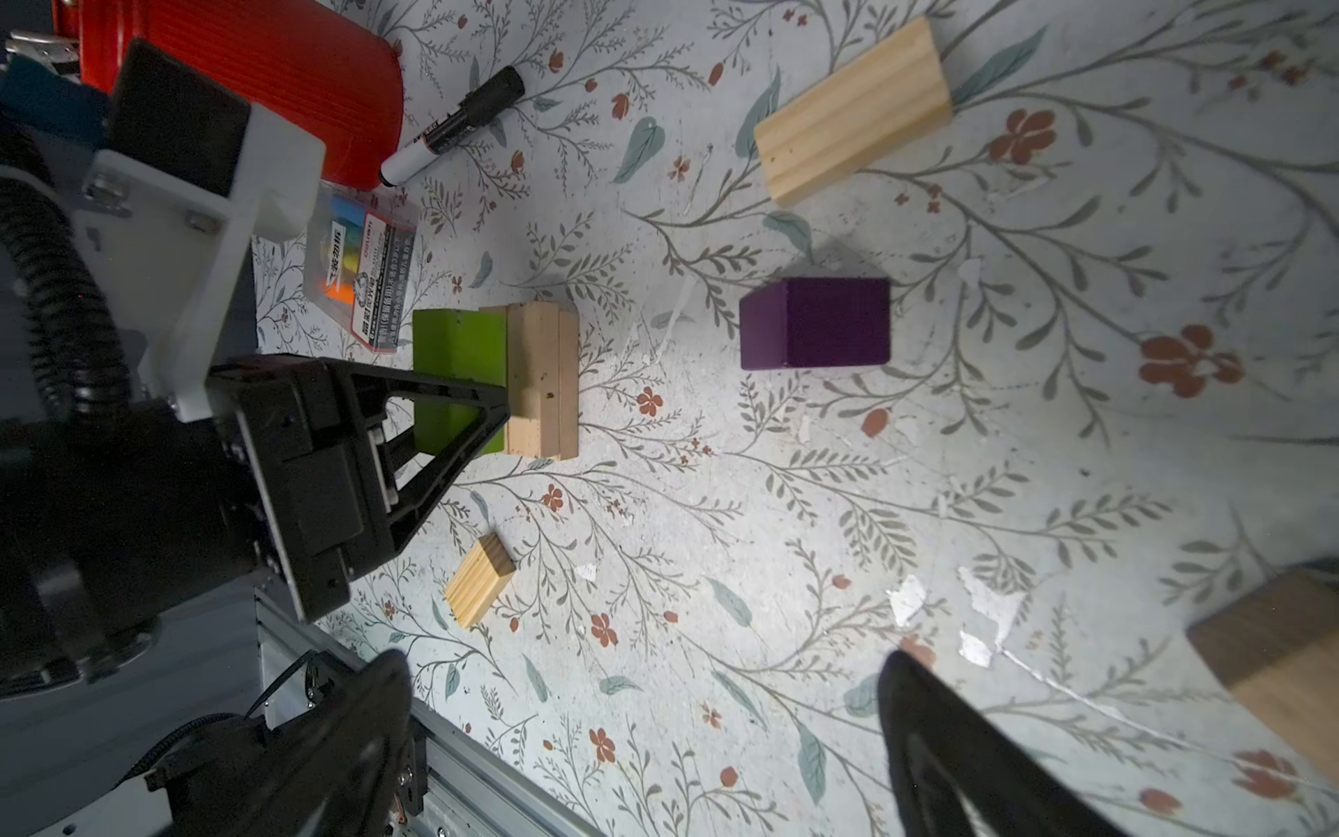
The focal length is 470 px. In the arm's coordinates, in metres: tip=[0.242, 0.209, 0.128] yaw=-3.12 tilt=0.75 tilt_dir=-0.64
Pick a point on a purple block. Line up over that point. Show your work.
Purple block: pixel (811, 323)
Where the gripper would land: (813, 533)
Error right in the picture ≈ 0.007 m
Error up in the picture ≈ 0.076 m
Picture right, in the arm's axes = (cos(yaw), sin(yaw)) = (cos(-3.12), sin(-3.12)) = (-1.000, -0.022)
Picture up, in the arm's axes = (-sin(yaw), cos(yaw)) = (0.022, -1.000)
Move = error right · picture right + error up · picture up = 0.007 · (-1.000, -0.022) + 0.076 · (0.022, -1.000) = (-0.005, -0.076) m
Goal = tip + move = (0.242, 0.209) + (-0.005, -0.076) = (0.237, 0.133) m
Length of the move = √((-0.005)² + (-0.076)²) = 0.076 m
Already lined up (within 0.02 m)? 0.076 ≥ 0.02, so no
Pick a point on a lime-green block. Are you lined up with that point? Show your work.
Lime-green block: pixel (457, 338)
Where the gripper would land: (813, 533)
Error right in the picture ≈ -0.133 m
Error up in the picture ≈ 0.076 m
Picture right, in the arm's axes = (cos(yaw), sin(yaw)) = (cos(-3.12), sin(-3.12)) = (-1.000, -0.022)
Picture up, in the arm's axes = (-sin(yaw), cos(yaw)) = (0.022, -1.000)
Move = error right · picture right + error up · picture up = -0.133 · (-1.000, -0.022) + 0.076 · (0.022, -1.000) = (0.135, -0.073) m
Goal = tip + move = (0.242, 0.209) + (0.135, -0.073) = (0.377, 0.136) m
Length of the move = √(0.135² + (-0.073)²) = 0.153 m
Lined up (within 0.02 m)? 0.153 ≥ 0.02, so no
